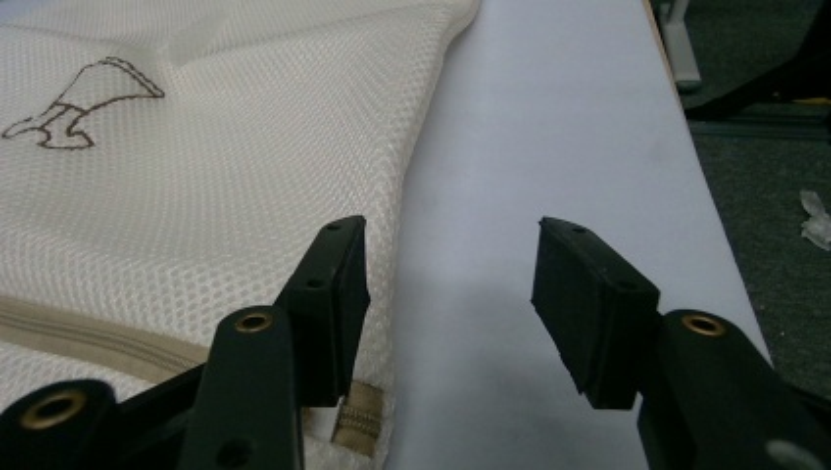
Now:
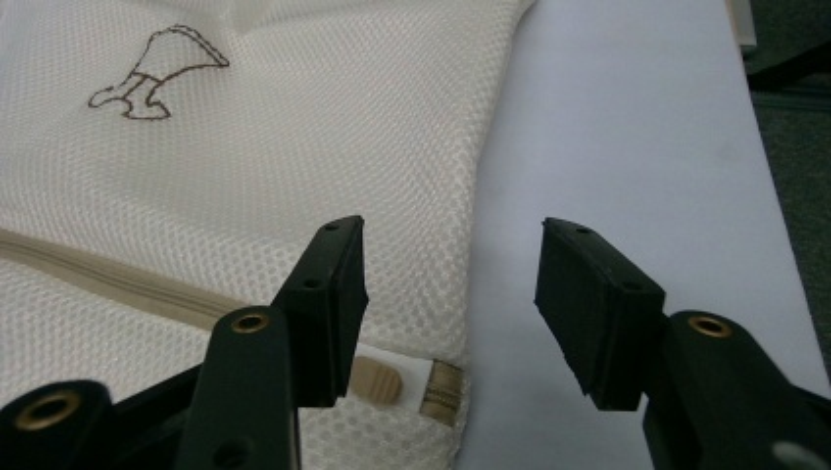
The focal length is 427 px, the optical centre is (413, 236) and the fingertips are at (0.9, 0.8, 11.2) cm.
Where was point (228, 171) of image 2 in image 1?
[149, 197]
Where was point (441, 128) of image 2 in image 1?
[365, 138]
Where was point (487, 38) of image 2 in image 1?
[413, 52]
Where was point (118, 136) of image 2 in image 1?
[30, 165]
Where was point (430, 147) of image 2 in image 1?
[354, 159]
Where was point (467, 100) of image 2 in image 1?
[390, 109]
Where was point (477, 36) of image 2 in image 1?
[403, 51]
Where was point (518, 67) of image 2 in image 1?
[450, 83]
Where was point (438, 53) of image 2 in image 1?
[366, 70]
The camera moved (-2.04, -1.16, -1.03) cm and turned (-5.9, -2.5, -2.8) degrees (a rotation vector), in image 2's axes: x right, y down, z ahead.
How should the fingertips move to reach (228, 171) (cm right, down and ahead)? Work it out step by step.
Match in image 1: (149, 197)
Lens distortion: small
With the camera's turn undone = (149, 197) rotated by (5.9, 2.5, 2.8) degrees = (173, 141)
Shift in x = 173 - 228 = -55 px
Pixels from centre = 173 - 413 = -240 px
Depth = (focal length * move right - pixels from centre * move ahead) / shift = (427 * (-2.04) - (-240) * (-1.03)) / (-55) = (-871.08 - 247.2) / (-55) = -1118.28 / (-55) = 20.3 cm
Right of the camera = (x - centre x) * depth / focal length = (228 - 413) * 20.3 / 427 = -8.8 cm
Down from the camera = (y - centre y) * depth / focal length = (171 - 236) * 20.3 / 427 = -3.1 cm
Offset = (right, down, depth) - fingertips = (-8.8, -3.1, 20.3) - (0.9, 0.8, 11.2) = (-9.7, -3.9, 9.1) cm
Between the fingers? no
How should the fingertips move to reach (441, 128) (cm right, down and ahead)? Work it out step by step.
Match in image 1: (365, 138)
Lens distortion: small
With the camera's turn undone = (365, 138) rotated by (5.9, 2.5, 2.8) degrees = (389, 89)
Shift in x = 389 - 441 = -52 px
Pixels from centre = 389 - 413 = -24 px
Depth = (focal length * move right - pixels from centre * move ahead) / shift = (427 * (-2.04) - (-24) * (-1.03)) / (-52) = (-871.08 - 24.72) / (-52) = -895.8 / (-52) = 17.2 cm
Right of the camera = (x - centre x) * depth / focal length = (441 - 413) * 17.2 / 427 = 1.1 cm
Down from the camera = (y - centre y) * depth / focal length = (128 - 236) * 17.2 / 427 = -4.4 cm
Offset = (right, down, depth) - fingertips = (1.1, -4.4, 17.2) - (0.9, 0.8, 11.2) = (0.2, -5.2, 6.0) cm
Between the fingers? no
